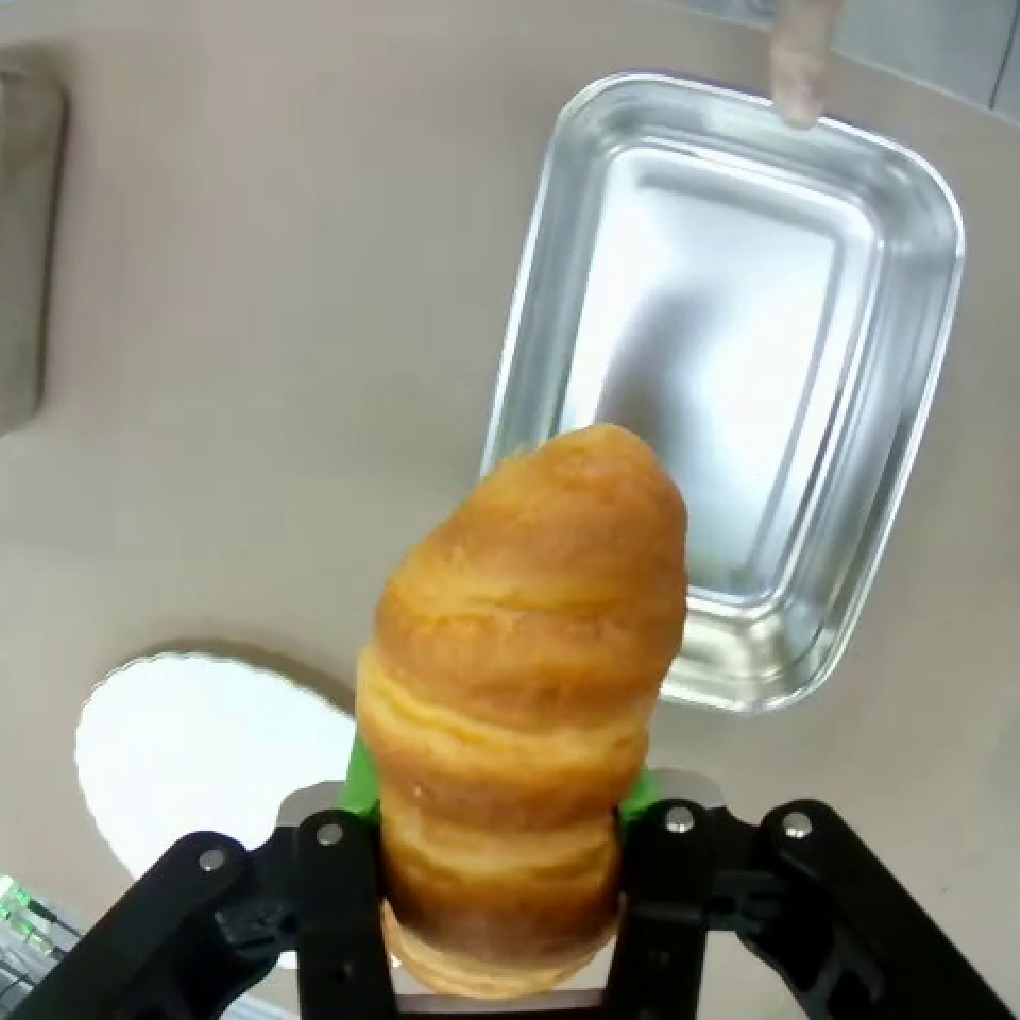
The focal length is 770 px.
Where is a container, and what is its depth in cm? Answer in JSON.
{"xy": [738, 292], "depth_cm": 24.6}
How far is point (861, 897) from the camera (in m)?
0.083
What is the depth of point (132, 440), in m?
0.325
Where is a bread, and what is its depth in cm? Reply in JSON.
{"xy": [530, 625], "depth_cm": 9.7}
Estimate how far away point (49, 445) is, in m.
0.336
